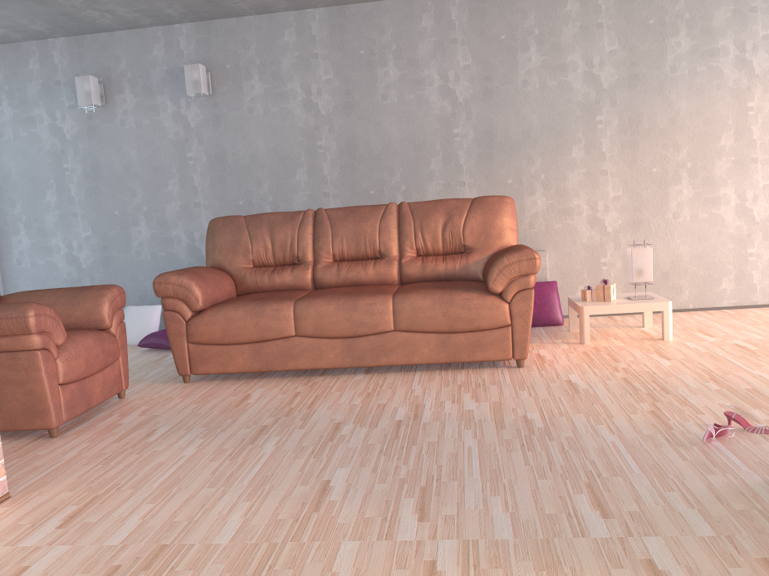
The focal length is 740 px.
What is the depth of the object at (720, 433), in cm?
263.6
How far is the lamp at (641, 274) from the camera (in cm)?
468.8
